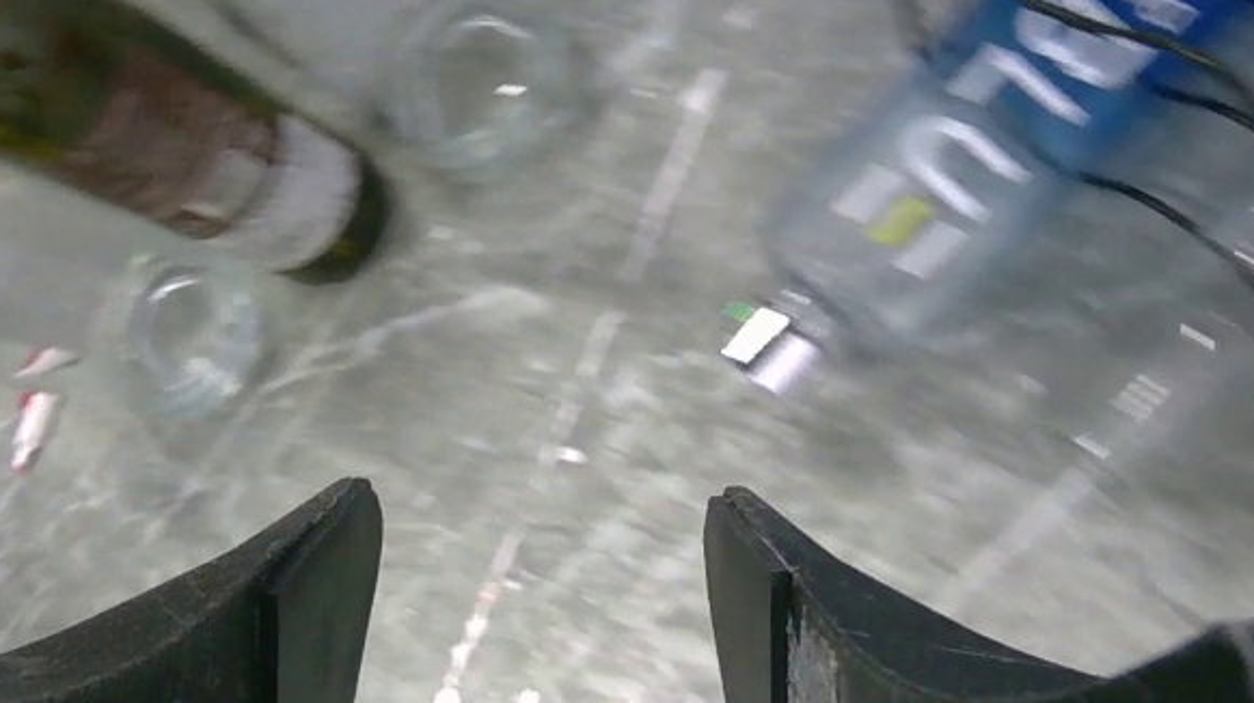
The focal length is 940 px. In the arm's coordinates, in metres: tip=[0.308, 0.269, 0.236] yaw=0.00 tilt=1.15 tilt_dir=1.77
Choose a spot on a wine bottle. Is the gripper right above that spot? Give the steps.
Wine bottle: pixel (31, 59)
Spot straight below the gripper: (811, 570)
Offset right in the picture ≈ -0.200 m
Offset up in the picture ≈ 0.156 m
Picture right, in the arm's axes = (cos(yaw), sin(yaw)) = (cos(0.00), sin(0.00)) = (1.000, 0.000)
Picture up, in the arm's axes = (-sin(yaw), cos(yaw)) = (0.000, 1.000)
Move = offset right × picture right + offset up × picture up = -0.200 × (1.000, 0.000) + 0.156 × (0.000, 1.000) = (-0.200, 0.156) m
New position = tip + move = (0.308, 0.269) + (-0.200, 0.156) = (0.108, 0.425) m
Length of the move = √((-0.200)² + 0.156²) = 0.254 m
Lined up (within 0.02 m)? 0.254 ≥ 0.02, so no
